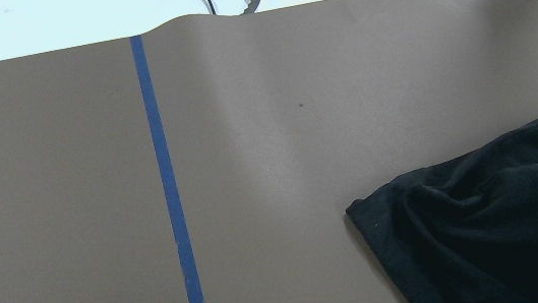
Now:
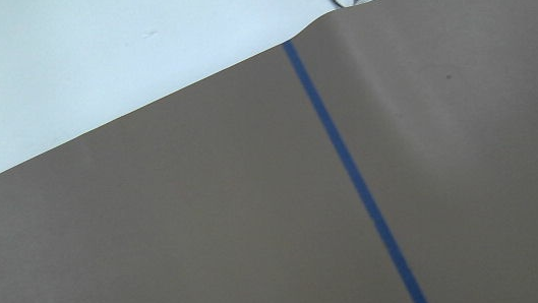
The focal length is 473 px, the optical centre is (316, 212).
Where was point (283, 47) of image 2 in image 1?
[129, 40]
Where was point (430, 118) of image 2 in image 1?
[271, 143]
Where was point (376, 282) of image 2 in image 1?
out of view
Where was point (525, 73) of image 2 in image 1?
[378, 116]
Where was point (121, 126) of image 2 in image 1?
out of view
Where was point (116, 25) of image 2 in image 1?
out of view
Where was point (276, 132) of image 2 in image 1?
[92, 126]
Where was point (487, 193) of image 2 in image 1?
[314, 233]
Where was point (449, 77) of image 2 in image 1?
[300, 105]
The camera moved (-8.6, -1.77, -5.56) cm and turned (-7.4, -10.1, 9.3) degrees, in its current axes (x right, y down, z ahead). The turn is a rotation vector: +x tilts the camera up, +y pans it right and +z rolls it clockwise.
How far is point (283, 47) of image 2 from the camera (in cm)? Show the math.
Same point in image 1: (129, 40)
Lens distortion: small
Corrected for the turn = (129, 40) rotated by (7.4, 10.1, -9.3) degrees = (183, 6)
Parallax in x = 183 − 283 = -100 px
Pixels from centre = 183 − 316 = -133 px
Depth = (focal length × move right − pixels from centre × move ahead) / parallax = (473 × (-8.6) − (-133) × (-5.56)) / (-100) = (-4067.8 − 739.48) / (-100) = -4807.28 / (-100) = 48.1 cm
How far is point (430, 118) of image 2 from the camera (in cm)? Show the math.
Same point in image 1: (271, 143)
Lens distortion: small
Corrected for the turn = (271, 143) rotated by (7.4, 10.1, -9.3) degrees = (338, 81)
Parallax in x = 338 − 430 = -92 px
Pixels from centre = 338 − 316 = 22 px
Depth = (focal length × move right − pixels from centre × move ahead) / parallax = (473 × (-8.6) − 22 × (-5.56)) / (-92) = (-4067.8 − (-122.32)) / (-92) = -3945.48 / (-92) = 42.9 cm
